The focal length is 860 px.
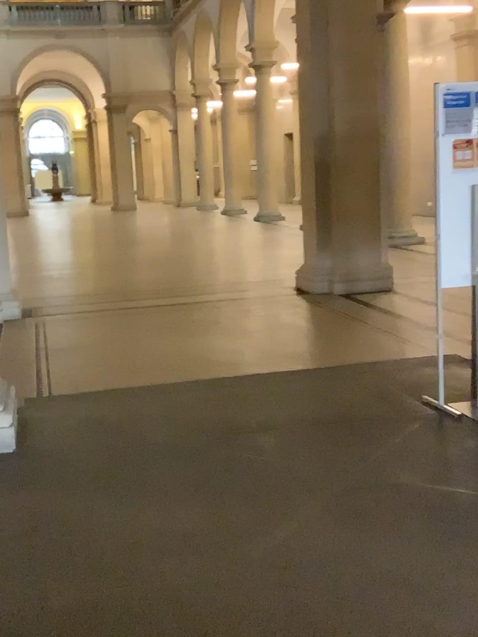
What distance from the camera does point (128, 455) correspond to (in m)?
4.63

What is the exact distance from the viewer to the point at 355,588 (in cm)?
312

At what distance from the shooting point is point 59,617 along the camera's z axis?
9.83ft

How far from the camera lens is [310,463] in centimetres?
439

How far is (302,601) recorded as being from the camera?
3.05 meters

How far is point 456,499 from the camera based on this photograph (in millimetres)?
3844

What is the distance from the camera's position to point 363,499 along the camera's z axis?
3.90m

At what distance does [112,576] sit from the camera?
3274mm

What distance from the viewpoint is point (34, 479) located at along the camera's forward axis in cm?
432
